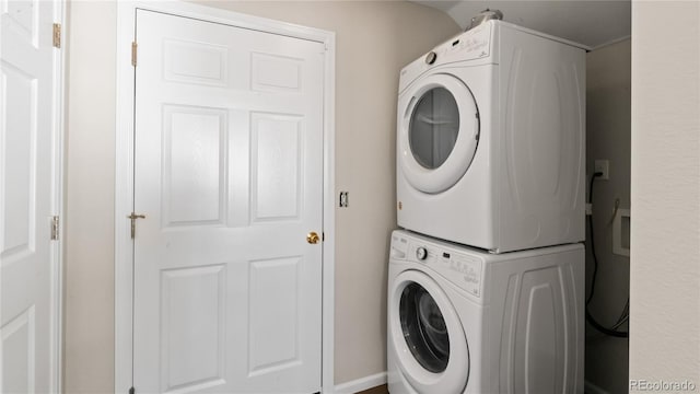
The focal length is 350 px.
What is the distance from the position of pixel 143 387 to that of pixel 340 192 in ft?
4.13

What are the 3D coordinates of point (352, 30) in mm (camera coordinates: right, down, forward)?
(15, -908, 1880)

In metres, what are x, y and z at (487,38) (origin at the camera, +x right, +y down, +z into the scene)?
(0.51, -0.59, 1.29)

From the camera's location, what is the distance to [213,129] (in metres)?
1.59

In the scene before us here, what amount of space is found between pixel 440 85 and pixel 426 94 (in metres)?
0.17

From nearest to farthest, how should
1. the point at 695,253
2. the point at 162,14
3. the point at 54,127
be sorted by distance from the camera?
1. the point at 695,253
2. the point at 54,127
3. the point at 162,14

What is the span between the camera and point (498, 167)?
4.23 feet

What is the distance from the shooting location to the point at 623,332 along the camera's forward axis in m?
1.75

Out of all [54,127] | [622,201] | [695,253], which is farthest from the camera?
[622,201]

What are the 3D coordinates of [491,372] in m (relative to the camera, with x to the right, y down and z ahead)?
(0.52, 0.65, 1.28)

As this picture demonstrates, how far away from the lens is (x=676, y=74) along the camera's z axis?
393mm

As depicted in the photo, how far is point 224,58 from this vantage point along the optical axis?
1.60m

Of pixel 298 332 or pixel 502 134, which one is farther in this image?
pixel 298 332

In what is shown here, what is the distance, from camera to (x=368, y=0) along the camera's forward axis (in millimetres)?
1921

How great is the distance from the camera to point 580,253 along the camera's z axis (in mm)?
1509

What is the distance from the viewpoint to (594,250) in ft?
6.36

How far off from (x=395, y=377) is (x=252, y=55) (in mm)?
1737

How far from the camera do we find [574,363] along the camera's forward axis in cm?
149

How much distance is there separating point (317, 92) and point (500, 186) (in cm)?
102

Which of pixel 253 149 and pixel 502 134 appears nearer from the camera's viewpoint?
pixel 502 134

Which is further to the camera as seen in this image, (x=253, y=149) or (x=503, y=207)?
(x=253, y=149)

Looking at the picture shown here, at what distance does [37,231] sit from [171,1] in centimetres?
105

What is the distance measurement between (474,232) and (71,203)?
5.21 ft
